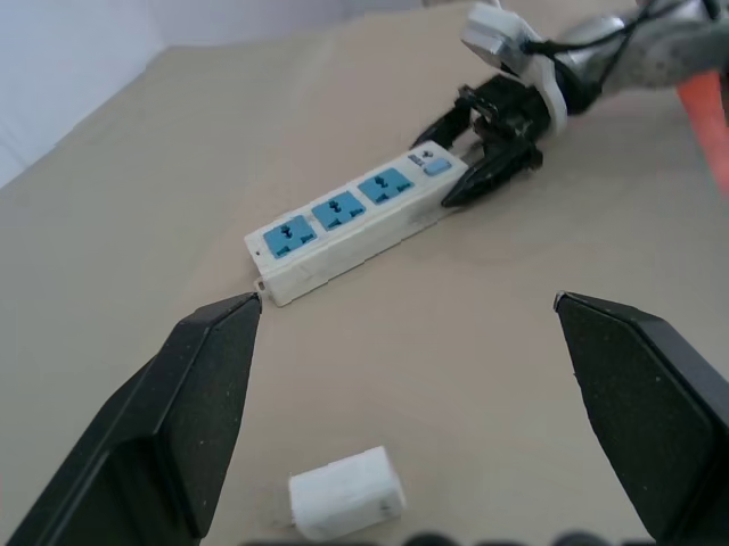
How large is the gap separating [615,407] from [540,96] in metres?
0.331

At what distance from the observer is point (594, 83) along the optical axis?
1.142ft

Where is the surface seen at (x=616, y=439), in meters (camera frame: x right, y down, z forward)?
(0.045, 0.030, 0.080)

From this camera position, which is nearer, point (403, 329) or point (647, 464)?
point (647, 464)

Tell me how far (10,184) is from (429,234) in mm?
670

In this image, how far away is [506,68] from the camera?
364 mm

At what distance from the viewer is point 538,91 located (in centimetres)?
35.1

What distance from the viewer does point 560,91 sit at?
35.2 cm

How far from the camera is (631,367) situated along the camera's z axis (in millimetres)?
74

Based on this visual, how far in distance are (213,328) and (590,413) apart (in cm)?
7.5

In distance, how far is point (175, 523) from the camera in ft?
0.216

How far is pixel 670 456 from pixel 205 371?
0.072m

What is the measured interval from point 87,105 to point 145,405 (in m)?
0.841

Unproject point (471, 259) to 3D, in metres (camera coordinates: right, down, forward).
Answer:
(0.077, -0.011, 0.327)

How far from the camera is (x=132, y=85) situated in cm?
85.3

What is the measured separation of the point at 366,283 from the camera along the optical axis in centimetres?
33.7

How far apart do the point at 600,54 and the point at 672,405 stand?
14.06 inches

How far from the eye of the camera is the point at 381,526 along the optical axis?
220 mm

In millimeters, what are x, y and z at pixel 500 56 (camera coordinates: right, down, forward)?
(105, -170, 344)

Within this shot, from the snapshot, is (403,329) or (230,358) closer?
(230,358)

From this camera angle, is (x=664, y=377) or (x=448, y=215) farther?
(x=448, y=215)
